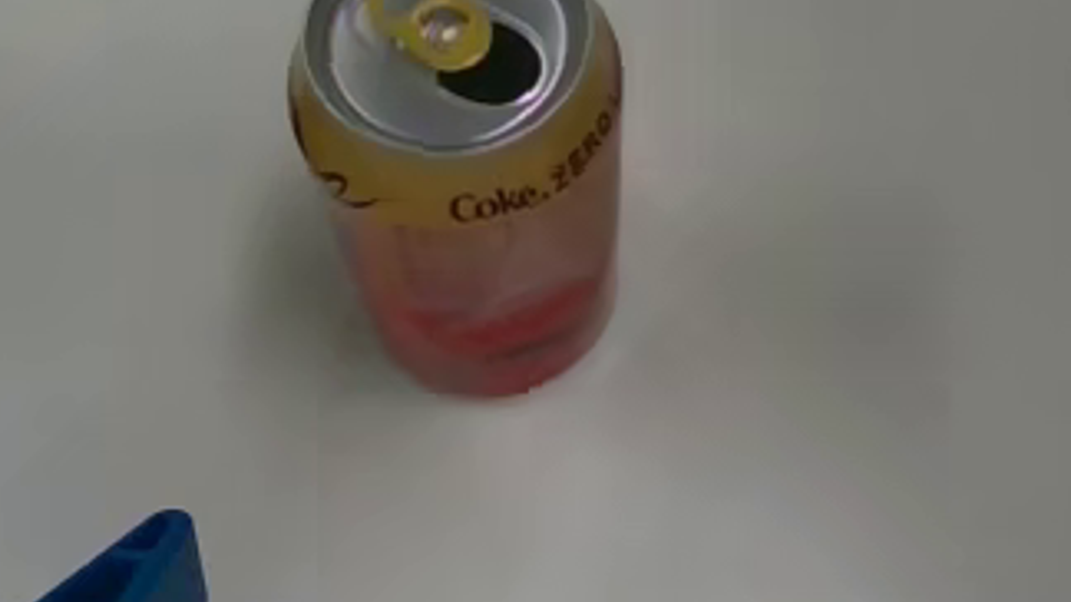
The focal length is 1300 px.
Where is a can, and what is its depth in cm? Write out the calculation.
Location: (461, 200)
Edges: (302, 157), (619, 157)
Apparent span = 619 - 302 = 317 px
Real span ~ 6.3 cm
Depth = focal length * real span / apparent span = 1300 * 6.3 / 317 = 25.8 cm
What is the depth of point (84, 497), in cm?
31.8
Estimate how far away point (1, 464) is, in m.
0.321
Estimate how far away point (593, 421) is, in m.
0.334
